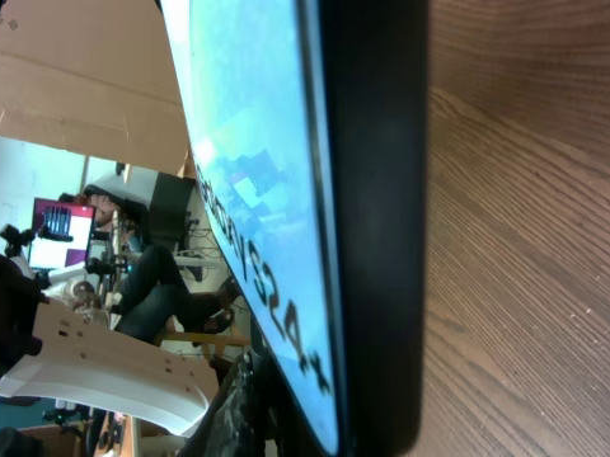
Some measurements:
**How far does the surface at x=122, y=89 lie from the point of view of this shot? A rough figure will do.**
Somewhere near 0.71 metres.

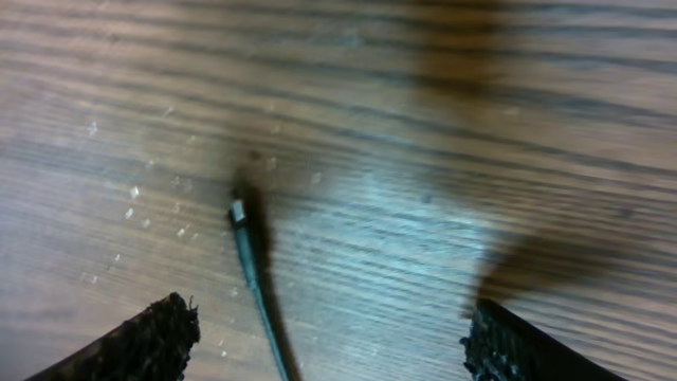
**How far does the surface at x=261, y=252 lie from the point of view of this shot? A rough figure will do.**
Somewhere near 0.11 metres.

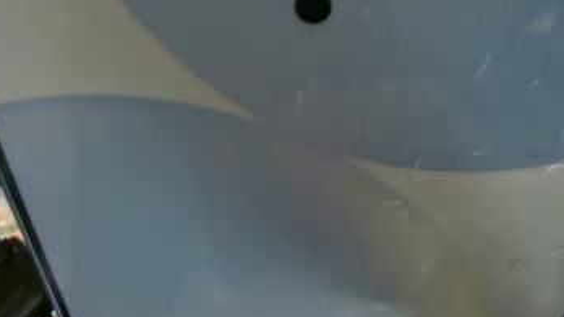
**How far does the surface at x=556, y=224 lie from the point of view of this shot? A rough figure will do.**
Somewhere near 0.06 metres.

